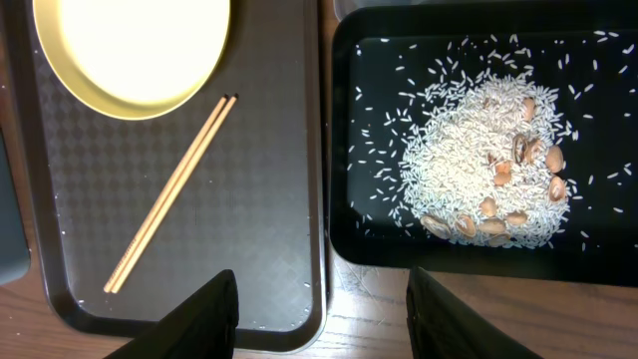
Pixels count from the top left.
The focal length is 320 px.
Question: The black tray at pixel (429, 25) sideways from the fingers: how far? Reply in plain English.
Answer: Probably 8.3 cm to the right.

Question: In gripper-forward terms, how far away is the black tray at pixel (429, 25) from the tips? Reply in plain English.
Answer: The black tray at pixel (429, 25) is 19.3 cm ahead.

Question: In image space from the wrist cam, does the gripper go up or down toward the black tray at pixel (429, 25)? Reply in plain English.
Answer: It has to go up to point at the black tray at pixel (429, 25).

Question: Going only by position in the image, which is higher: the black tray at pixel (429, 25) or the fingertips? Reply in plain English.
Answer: In the image, the black tray at pixel (429, 25) appears higher than the fingertips.

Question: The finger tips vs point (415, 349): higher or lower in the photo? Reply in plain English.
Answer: The finger tips are higher in the photo.

